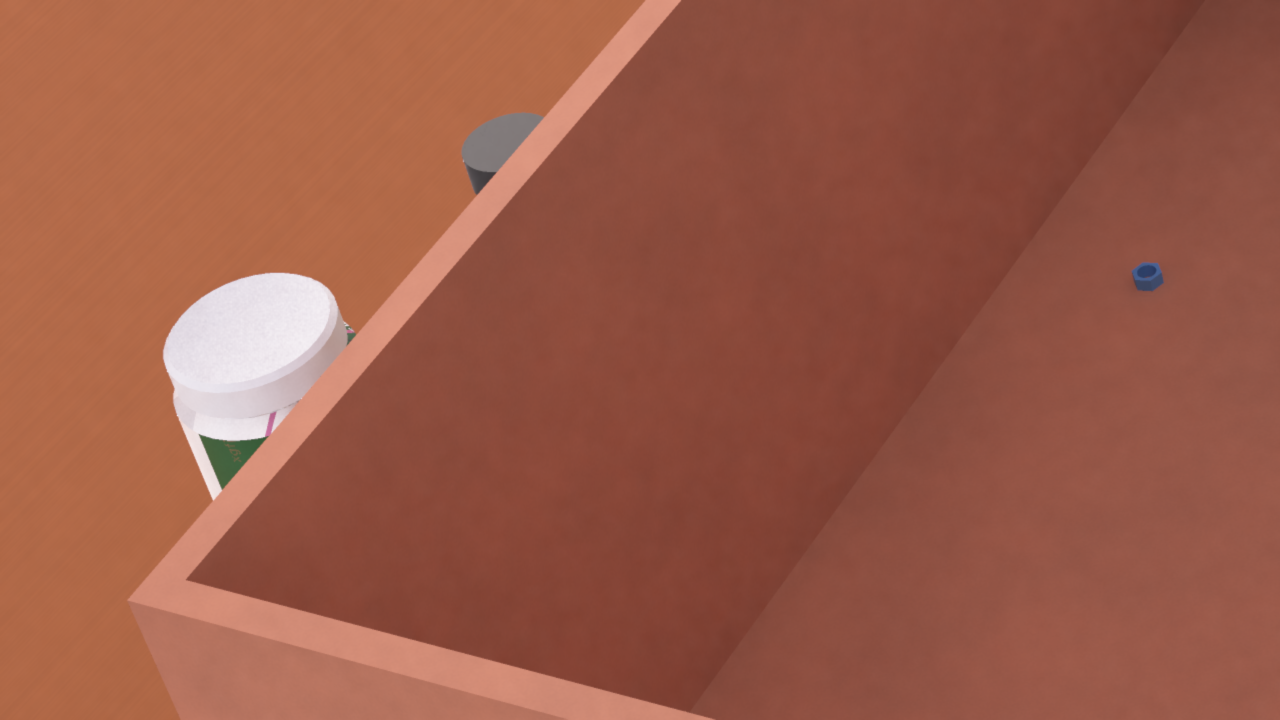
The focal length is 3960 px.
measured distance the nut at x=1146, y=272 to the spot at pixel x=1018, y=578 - 0.5 feet
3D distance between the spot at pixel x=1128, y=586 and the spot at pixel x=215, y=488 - 1.0 feet
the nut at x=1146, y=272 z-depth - 4.6 feet
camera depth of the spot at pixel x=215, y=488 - 4.2 feet
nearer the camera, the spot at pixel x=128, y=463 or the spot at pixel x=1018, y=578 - the spot at pixel x=1018, y=578
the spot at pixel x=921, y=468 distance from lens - 4.4 feet
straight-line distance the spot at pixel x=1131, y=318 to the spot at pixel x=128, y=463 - 2.0 feet
